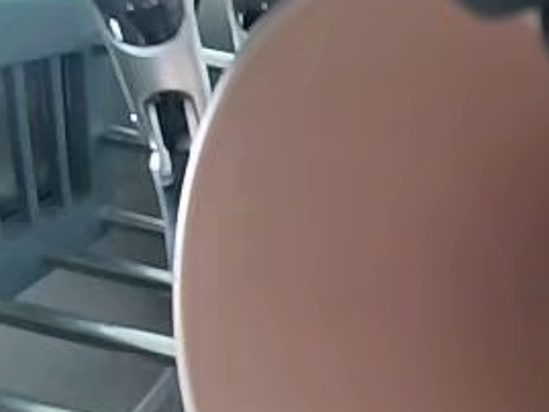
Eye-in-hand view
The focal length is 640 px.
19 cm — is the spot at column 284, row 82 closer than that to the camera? yes
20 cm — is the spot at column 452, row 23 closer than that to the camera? yes
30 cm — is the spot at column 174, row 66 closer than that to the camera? yes
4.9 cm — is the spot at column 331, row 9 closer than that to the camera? no
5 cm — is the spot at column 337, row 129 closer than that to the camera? no
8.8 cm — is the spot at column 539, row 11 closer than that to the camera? yes
